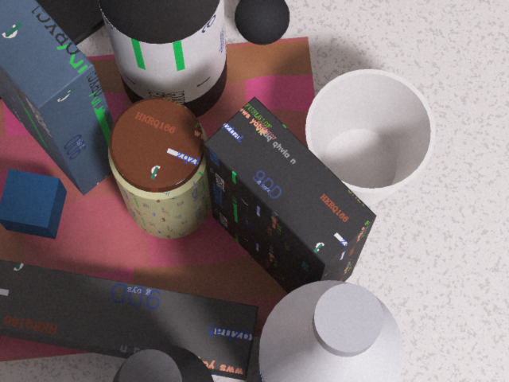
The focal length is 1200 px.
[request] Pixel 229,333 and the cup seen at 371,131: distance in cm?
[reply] 18.3 centimeters
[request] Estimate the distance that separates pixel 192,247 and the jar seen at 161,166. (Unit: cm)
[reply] 13.6 centimeters
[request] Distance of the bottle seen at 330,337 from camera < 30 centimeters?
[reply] No
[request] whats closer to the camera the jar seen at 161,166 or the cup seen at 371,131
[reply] The jar
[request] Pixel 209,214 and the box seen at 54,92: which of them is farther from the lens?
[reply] Pixel 209,214
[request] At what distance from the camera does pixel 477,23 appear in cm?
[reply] 88.2 centimeters
